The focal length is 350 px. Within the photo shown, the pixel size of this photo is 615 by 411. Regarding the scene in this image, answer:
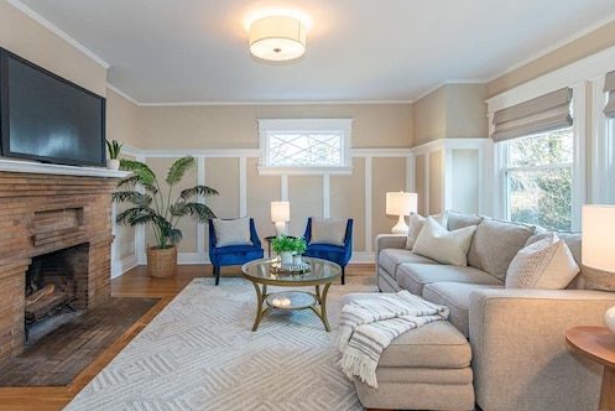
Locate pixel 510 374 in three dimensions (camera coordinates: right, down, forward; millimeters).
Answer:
(1004, 836, 1918)

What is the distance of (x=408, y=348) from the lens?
1905 millimetres

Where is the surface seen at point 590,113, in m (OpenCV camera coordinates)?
(2.35, -0.78, 3.12)

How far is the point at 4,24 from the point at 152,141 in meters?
3.11

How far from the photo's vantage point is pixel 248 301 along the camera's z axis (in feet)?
12.4

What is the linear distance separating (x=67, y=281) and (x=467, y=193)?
4.62 m

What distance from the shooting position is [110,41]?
3.02 metres

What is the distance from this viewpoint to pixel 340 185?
5.57 metres

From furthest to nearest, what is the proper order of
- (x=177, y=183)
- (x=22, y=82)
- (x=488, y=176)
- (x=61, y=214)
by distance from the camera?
(x=177, y=183) > (x=488, y=176) > (x=61, y=214) > (x=22, y=82)

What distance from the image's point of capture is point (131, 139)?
506 cm

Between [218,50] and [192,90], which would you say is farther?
[192,90]

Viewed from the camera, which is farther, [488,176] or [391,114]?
[391,114]

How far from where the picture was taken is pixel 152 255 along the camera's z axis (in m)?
4.62

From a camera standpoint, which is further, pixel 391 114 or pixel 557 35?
pixel 391 114

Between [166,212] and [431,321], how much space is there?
4.33 metres

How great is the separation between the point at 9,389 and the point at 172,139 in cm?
395

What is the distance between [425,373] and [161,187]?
4611mm

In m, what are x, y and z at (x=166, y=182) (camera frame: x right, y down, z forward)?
(-2.18, -0.36, 5.28)

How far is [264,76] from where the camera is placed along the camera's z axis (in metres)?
4.15

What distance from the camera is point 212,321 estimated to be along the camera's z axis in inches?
126

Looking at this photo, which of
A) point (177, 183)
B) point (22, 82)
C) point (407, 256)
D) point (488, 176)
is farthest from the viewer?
point (177, 183)

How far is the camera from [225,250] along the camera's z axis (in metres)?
4.36

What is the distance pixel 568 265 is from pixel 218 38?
3.02 m
